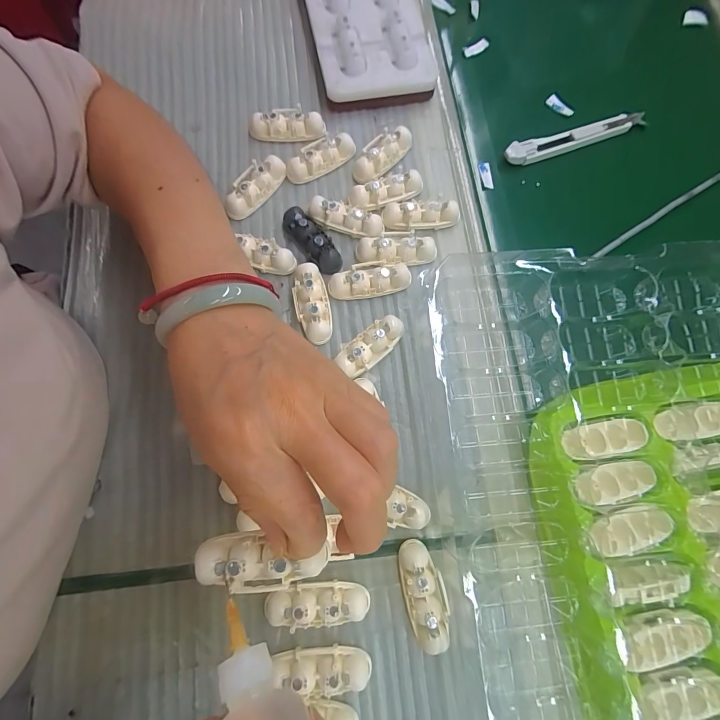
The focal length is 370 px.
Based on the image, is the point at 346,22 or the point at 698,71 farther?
the point at 698,71

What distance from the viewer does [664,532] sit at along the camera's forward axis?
0.247m

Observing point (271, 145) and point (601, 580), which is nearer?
point (601, 580)

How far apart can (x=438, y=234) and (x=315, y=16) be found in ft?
0.781

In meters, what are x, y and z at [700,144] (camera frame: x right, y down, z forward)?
(0.420, -0.265, 0.461)

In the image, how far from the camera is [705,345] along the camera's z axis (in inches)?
10.66

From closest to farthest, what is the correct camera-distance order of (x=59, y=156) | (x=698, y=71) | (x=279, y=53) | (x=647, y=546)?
(x=59, y=156), (x=647, y=546), (x=279, y=53), (x=698, y=71)

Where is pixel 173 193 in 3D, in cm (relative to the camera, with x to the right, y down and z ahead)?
(-10.3, -9.2, 20.7)

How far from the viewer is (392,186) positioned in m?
0.306

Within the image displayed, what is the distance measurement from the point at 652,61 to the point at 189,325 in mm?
628

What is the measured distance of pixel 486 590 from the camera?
22.9 centimetres

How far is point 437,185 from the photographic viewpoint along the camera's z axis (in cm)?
32.1

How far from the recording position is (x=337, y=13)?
33.7 cm

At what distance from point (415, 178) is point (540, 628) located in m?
0.327

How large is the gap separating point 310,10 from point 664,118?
443mm

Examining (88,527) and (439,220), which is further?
(439,220)

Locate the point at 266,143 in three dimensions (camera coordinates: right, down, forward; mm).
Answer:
(-82, -190, 327)

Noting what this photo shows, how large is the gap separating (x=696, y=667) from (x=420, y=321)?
27.7 centimetres

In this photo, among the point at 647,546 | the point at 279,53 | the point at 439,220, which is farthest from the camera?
the point at 279,53

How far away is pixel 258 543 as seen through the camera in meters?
0.182

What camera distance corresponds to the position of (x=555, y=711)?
0.208 meters

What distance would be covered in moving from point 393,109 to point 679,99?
14.80 inches

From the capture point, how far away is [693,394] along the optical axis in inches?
10.50
